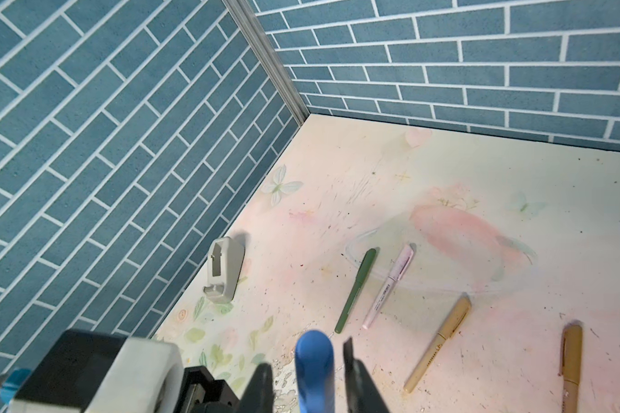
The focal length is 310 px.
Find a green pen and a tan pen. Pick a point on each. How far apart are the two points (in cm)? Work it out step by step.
Green pen: pixel (354, 290), depth: about 49.8 cm
Tan pen: pixel (438, 346), depth: about 40.3 cm
Gap across the image: about 10.3 cm
Depth gap = 49.8 - 40.3 = 9.5 cm
Total distance = sqrt(gap across the image^2 + depth gap^2) = sqrt(10.3^2 + 9.5^2) = 14.0 cm
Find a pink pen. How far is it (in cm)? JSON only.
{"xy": [388, 285], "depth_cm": 47.7}
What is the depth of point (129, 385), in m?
0.106
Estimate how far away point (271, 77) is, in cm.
77.6
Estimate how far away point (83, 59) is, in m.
0.510
